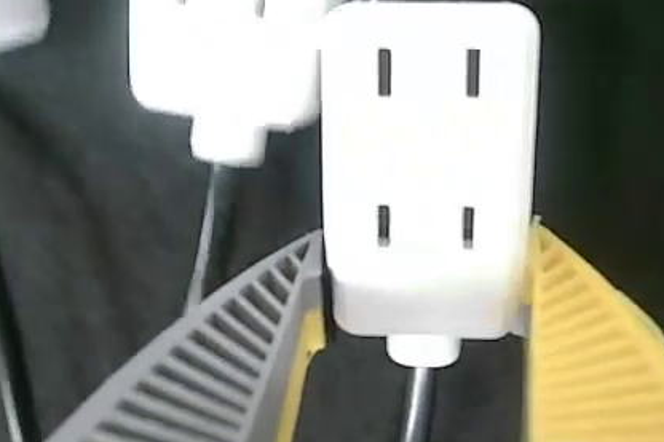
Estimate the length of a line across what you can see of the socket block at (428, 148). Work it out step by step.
Physical size ≈ 5.5 cm
Edge pixels: (423, 367), (432, 2)
Apparent size = √((432 − 423)² + (367 − 2)²) = 365 px
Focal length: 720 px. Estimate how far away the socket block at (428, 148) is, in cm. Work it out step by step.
Depth = focal length × physical size / apparent size = 720 × 5.5 / 365 = 10.8 cm
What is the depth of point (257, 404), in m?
0.09
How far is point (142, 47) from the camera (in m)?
0.11
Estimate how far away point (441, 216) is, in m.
0.11
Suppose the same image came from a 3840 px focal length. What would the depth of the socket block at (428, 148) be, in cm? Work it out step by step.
Depth = focal length × physical size / apparent size = 3840 × 5.5 / 365 = 57.9 cm
